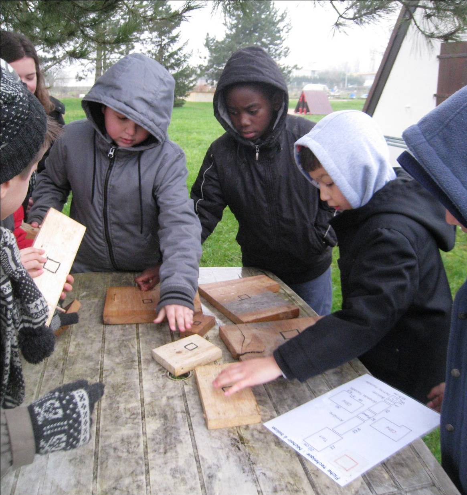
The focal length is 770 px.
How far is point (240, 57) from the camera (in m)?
2.13
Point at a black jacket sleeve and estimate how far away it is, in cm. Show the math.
Pixel: (360, 307)
Edges: (298, 378), (410, 244)
Apparent size = sqrt((410 - 298)^2 + (378 - 244)^2) = 175 px
Actual size: about 34.0 cm
Depth = focal length * actual size / apparent size = 770 * 34.0 / 175 = 149.6 cm
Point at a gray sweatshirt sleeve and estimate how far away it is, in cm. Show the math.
Pixel: (176, 232)
Edges: (172, 143), (180, 305)
Apparent size = sqrt((180 - 172)^2 + (305 - 143)^2) = 162 px
Actual size: about 38.9 cm
Depth = focal length * actual size / apparent size = 770 * 38.9 / 162 = 184.9 cm
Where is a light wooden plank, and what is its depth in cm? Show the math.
Pixel: (56, 254)
Edges: (47, 324), (62, 214)
Apparent size = sqrt((62 - 47)^2 + (324 - 214)^2) = 111 px
Actual size: about 23.9 cm
Depth = focal length * actual size / apparent size = 770 * 23.9 / 111 = 165.8 cm
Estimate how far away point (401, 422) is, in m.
1.40
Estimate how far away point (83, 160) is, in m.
1.96
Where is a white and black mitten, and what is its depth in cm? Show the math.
Pixel: (64, 417)
Edges: (35, 451), (94, 383)
Apparent size = sqrt((94 - 35)^2 + (451 - 383)^2) = 90 px
Actual size: about 13.6 cm
Depth = focal length * actual size / apparent size = 770 * 13.6 / 90 = 116.4 cm
